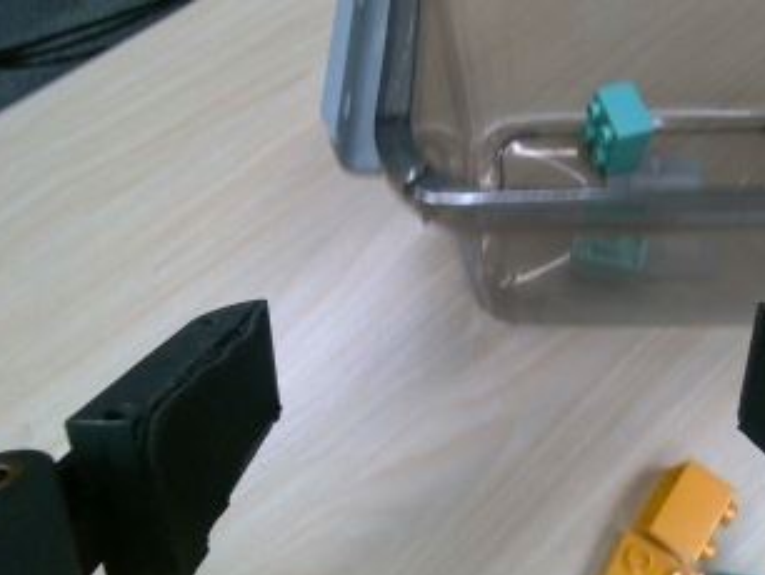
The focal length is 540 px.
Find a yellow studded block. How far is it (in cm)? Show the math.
Location: (691, 506)
Edges: (669, 547), (713, 475)
Apparent size = sqrt((713 - 669)^2 + (547 - 475)^2) = 84 px
True size ≈ 3.1 cm
Depth = focal length * true size / apparent size = 540 * 3.1 / 84 = 19.9 cm
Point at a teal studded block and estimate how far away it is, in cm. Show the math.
Location: (621, 126)
Edges: (601, 88), (634, 171)
Apparent size = sqrt((634 - 601)^2 + (171 - 88)^2) = 89 px
True size ≈ 4.6 cm
Depth = focal length * true size / apparent size = 540 * 4.6 / 89 = 27.9 cm
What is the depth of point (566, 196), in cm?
14.2
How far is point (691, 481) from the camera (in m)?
0.20
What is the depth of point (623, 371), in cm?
25.2
